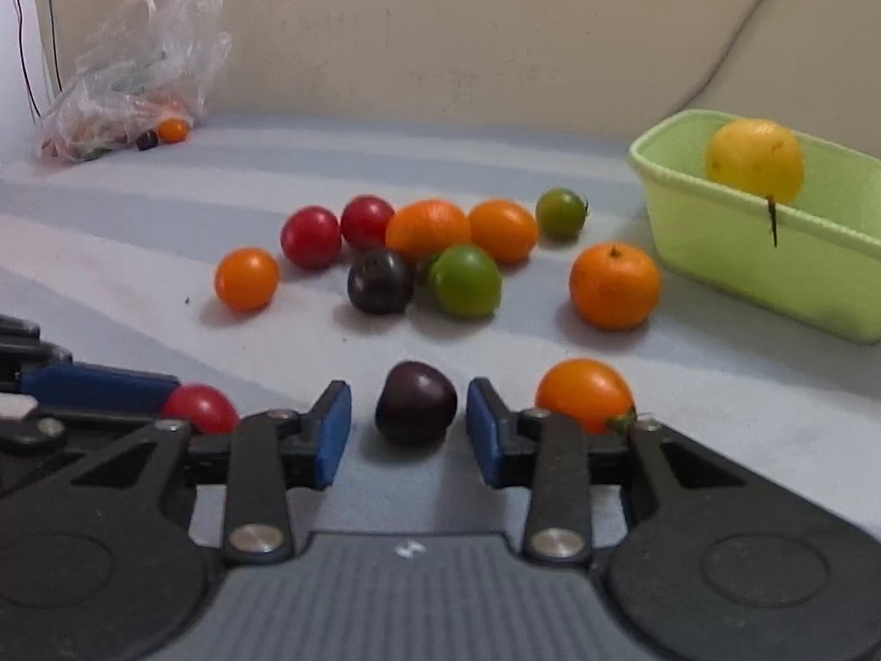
If you faced the camera, which of your ears, left or right, would be nearer to the yellow fruit at (755, 158)?
1) left
2) right
Answer:
1
Turning the picture a quarter turn counterclockwise, is the dark purple plum then below or above the orange tomato at (584, 394)?
1) above
2) below
Answer:
2
Turn the image upside down: which of the dark purple plum or the yellow fruit at (755, 158) would now appear higher?
1) the yellow fruit
2) the dark purple plum
Answer:
2
If the two were slid sideways, each keeping its distance from the camera, until they overlapped in the picture, which of the dark purple plum or the yellow fruit at (755, 158) would be partly hidden?
1) the yellow fruit
2) the dark purple plum
Answer:
1
If a sheet slid horizontally across the camera's lens and covered the dark purple plum before the orange tomato at (584, 394), which side did it come in from, left or right?
1) left
2) right
Answer:
1
